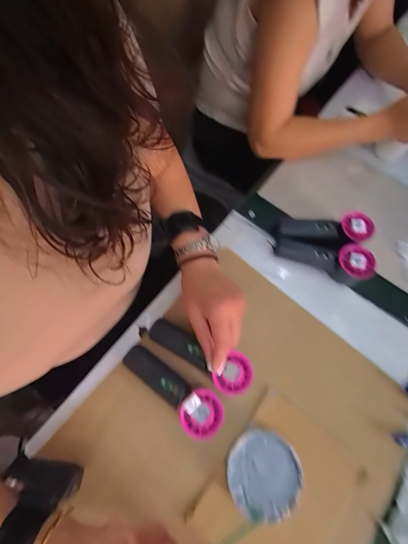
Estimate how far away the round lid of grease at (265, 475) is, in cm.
35.7
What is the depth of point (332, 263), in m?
0.419
